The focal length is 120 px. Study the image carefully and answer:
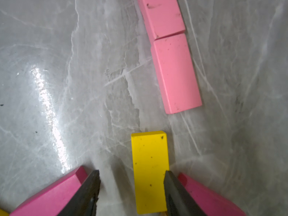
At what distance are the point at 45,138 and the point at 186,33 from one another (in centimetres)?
16.3

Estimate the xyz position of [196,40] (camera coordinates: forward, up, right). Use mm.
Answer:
(127, 62, 51)

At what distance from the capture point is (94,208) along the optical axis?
83 millimetres

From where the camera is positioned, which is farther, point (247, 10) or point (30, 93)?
point (247, 10)

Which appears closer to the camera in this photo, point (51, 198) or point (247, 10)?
point (51, 198)

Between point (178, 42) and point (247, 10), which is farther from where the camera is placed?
point (247, 10)

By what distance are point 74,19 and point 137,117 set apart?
0.105m

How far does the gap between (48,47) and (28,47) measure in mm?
18

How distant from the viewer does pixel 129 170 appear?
116mm

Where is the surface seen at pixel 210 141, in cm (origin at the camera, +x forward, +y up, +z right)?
(12.8, -3.0, 6.4)

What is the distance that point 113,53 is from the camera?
0.115 m

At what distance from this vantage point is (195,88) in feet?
0.363

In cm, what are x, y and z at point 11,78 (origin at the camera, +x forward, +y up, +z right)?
(10.1, 2.5, -12.1)

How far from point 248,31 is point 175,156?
138 millimetres

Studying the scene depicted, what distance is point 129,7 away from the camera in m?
0.118

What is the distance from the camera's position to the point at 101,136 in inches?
4.40

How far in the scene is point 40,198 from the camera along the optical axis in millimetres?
91

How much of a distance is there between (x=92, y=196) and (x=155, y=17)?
0.135m

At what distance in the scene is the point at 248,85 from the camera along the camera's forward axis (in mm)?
135

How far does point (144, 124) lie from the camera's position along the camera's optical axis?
0.118 meters

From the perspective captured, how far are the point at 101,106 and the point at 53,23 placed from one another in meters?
0.085
